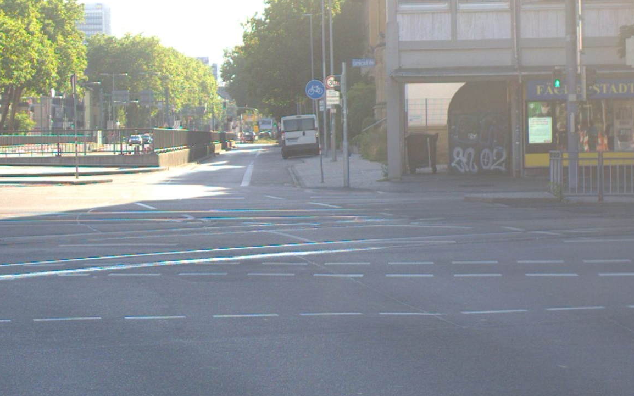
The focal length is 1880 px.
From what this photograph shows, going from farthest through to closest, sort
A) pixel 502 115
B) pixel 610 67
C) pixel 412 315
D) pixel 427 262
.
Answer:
1. pixel 502 115
2. pixel 610 67
3. pixel 427 262
4. pixel 412 315

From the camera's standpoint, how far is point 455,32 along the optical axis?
181 ft

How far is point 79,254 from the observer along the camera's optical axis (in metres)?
22.4

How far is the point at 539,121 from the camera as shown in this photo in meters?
55.0

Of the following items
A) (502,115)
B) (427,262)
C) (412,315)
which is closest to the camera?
(412,315)

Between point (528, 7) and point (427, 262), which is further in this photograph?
point (528, 7)

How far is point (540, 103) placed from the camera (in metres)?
55.0

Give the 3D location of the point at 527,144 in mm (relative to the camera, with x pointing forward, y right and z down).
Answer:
(59176, 6588, -1654)

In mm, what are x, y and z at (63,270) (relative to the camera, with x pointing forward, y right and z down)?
(19848, -2676, 764)

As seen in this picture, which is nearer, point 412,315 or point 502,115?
point 412,315

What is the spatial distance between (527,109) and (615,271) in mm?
40106

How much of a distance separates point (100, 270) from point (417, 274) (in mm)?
3420

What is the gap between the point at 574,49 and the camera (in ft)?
180

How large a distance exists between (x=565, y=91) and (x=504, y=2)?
592 centimetres

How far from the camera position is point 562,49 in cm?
5501

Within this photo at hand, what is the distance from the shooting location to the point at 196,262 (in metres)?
20.8

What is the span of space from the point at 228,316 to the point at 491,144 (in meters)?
43.8

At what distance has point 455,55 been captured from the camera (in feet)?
181

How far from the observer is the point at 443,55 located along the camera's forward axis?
55.3 m

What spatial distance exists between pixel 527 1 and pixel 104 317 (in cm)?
4130

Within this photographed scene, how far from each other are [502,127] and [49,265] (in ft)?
127

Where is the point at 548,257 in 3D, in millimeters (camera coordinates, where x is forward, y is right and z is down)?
(21091, 2583, 656)

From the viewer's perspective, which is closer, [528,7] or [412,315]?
[412,315]
